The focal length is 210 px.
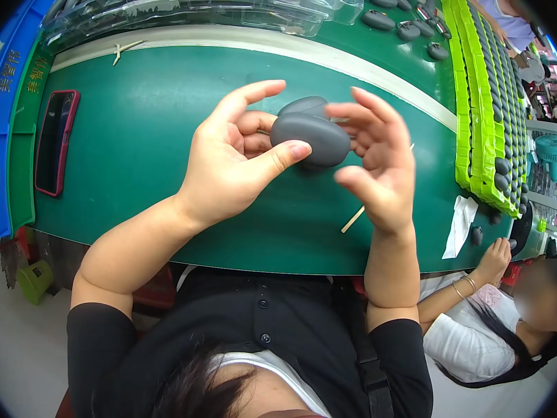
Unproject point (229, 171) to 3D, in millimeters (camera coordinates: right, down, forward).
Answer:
(-35, -27, 149)

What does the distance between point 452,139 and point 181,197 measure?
486 mm

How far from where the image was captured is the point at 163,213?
0.17 metres

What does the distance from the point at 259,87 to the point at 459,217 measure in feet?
1.56

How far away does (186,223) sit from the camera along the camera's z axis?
0.17m

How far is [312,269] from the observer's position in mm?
304

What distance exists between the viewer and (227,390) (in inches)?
5.39

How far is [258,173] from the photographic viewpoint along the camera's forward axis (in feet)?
0.50

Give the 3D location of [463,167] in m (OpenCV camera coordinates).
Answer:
(0.367, -0.087, 0.298)

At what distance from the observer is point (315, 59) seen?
0.784 ft

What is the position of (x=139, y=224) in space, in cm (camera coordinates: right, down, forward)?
(-13.4, 1.4, 17.5)

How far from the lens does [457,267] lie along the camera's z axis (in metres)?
0.41

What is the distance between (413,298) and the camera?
0.26m

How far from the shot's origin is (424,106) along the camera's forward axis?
0.28m
